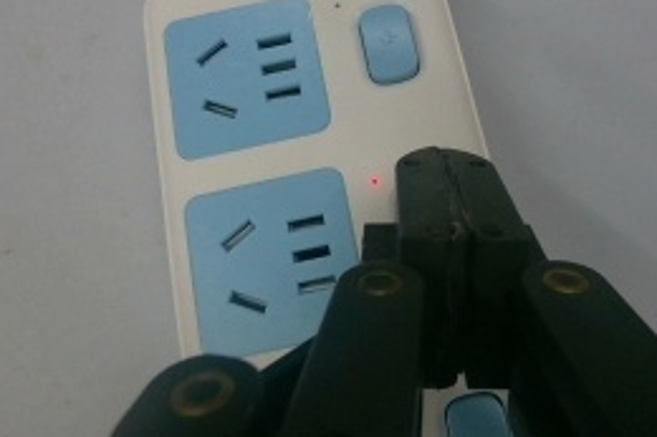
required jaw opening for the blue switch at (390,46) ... 0.011 m.
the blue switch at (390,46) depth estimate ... 0.121 m.
